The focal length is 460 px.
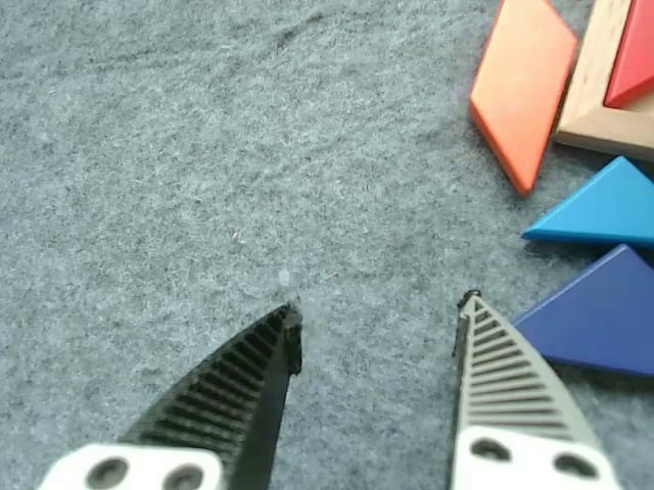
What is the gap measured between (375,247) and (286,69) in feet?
0.253

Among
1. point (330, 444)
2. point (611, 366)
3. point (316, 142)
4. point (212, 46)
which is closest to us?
point (611, 366)

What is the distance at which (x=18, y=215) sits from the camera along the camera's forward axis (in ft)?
0.643

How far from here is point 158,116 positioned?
0.186m

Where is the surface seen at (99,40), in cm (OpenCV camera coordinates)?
(-9.9, -9.0, 20.2)

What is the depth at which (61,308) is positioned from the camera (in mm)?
181

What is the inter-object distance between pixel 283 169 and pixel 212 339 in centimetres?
6.5

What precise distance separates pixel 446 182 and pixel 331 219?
0.040m

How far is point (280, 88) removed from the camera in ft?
0.568

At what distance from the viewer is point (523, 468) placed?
0.231ft

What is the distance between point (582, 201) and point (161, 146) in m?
0.149

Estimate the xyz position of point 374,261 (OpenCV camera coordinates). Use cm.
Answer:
(1.6, 0.5, 15.1)

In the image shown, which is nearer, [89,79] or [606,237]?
[606,237]

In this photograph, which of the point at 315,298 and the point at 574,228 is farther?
the point at 315,298

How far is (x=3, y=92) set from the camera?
0.696 ft

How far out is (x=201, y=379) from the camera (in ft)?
0.320

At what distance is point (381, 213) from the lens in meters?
0.153

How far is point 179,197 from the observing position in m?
0.176

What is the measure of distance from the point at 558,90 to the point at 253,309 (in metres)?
0.117

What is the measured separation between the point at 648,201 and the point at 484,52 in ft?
0.212

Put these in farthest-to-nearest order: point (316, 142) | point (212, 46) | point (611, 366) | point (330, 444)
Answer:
point (212, 46) → point (316, 142) → point (330, 444) → point (611, 366)

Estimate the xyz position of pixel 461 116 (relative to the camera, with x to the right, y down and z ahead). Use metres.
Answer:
(0.044, -0.042, 0.152)
